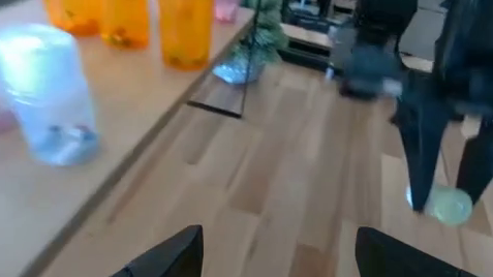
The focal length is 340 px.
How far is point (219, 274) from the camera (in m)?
0.308
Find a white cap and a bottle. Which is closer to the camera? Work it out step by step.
White cap: at (36, 49), depth ≈ 13.9 cm
Bottle: at (125, 21), depth ≈ 26.5 cm
Depths: 13.9 < 26.5
Closer: white cap
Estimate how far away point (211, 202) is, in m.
0.367
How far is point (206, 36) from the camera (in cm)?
26.1
